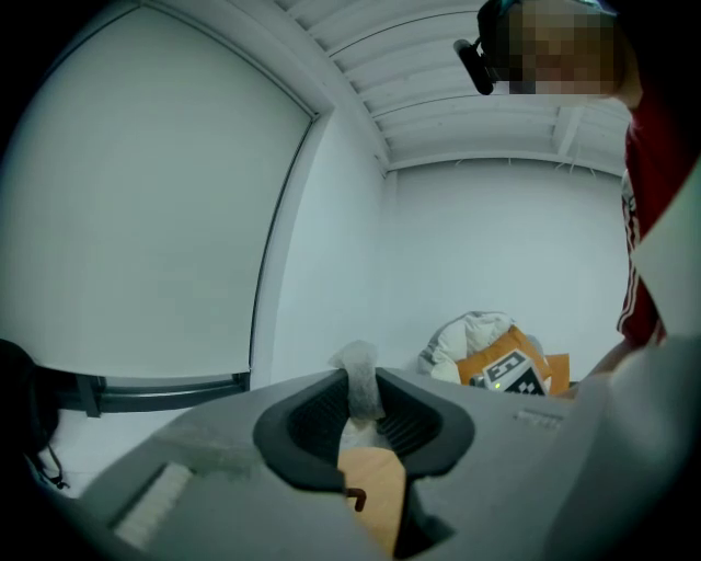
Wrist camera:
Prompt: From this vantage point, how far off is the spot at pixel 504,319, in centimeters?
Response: 82.0

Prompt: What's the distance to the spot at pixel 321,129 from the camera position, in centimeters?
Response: 94.5

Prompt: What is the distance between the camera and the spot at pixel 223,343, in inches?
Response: 27.2

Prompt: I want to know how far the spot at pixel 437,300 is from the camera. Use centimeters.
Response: 133.5

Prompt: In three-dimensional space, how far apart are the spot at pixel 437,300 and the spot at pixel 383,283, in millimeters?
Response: 525

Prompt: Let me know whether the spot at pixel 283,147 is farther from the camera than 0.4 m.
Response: Yes.

